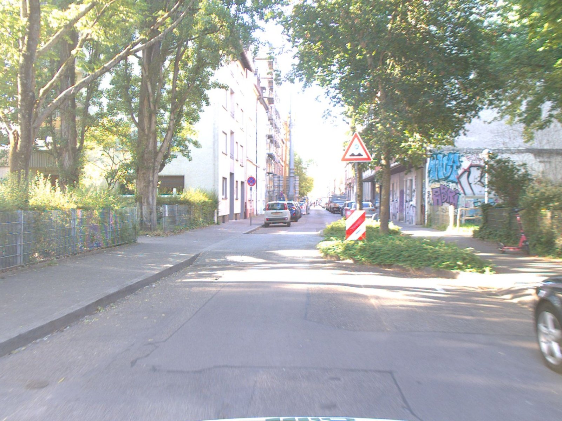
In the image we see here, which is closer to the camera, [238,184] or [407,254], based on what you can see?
[407,254]

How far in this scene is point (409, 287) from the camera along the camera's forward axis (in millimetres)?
10547

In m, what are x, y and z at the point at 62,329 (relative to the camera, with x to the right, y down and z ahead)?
(-2.82, 1.46, 7.33)

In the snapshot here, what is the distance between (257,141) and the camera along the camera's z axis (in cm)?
5559

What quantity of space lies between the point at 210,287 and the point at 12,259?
13.5ft

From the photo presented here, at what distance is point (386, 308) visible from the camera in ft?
27.6

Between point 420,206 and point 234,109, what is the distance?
49.4ft

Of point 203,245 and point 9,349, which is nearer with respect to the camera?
point 9,349

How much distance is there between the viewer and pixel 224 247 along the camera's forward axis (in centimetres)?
1839

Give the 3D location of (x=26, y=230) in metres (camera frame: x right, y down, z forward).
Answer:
(-5.23, 0.39, 11.68)

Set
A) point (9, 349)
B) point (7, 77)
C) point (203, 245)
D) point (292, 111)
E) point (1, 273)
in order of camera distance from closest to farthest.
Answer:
point (9, 349) < point (1, 273) < point (7, 77) < point (203, 245) < point (292, 111)

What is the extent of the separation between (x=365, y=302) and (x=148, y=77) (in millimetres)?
16583

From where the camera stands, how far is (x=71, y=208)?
13.7 meters

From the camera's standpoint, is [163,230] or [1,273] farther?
[163,230]

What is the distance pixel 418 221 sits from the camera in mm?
34627

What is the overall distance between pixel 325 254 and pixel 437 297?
5.98 meters

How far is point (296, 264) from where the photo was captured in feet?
47.5

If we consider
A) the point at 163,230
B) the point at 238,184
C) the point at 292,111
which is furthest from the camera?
the point at 292,111

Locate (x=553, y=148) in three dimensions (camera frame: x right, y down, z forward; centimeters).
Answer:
(1489, -324, 3104)

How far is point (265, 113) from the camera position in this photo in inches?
2483

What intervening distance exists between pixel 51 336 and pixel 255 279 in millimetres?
5144

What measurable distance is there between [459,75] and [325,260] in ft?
20.9

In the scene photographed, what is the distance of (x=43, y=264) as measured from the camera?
39.3 ft
